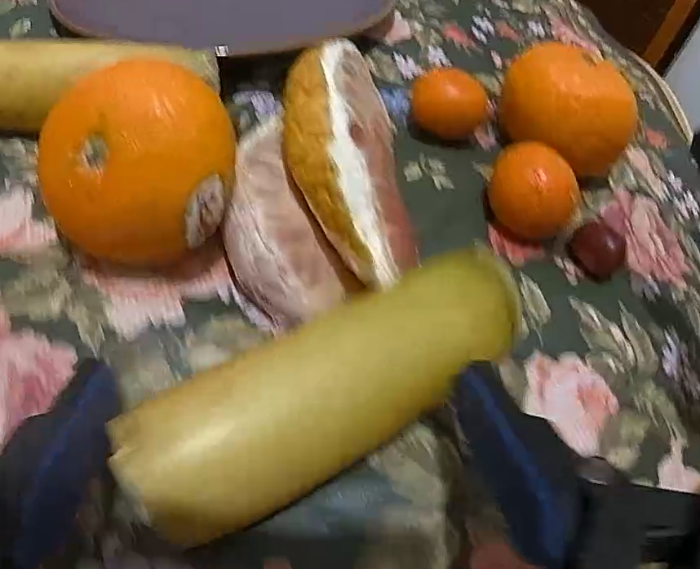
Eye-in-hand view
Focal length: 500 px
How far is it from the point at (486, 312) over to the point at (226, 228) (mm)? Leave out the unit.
78

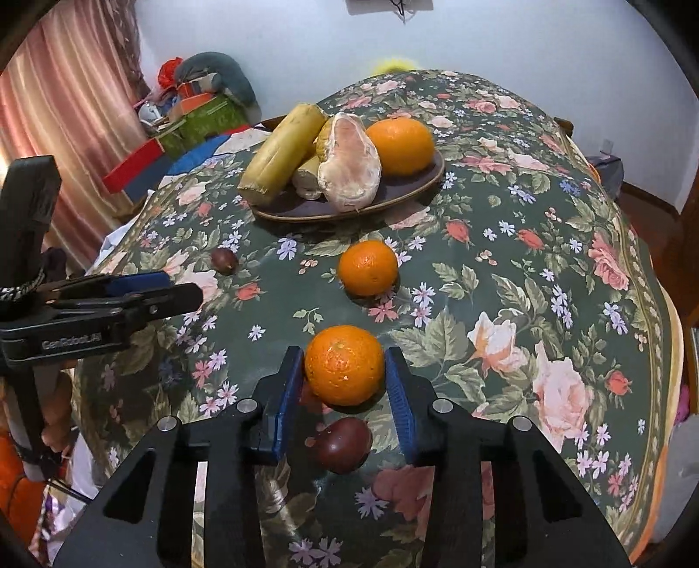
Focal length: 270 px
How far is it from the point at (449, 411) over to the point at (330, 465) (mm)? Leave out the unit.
55

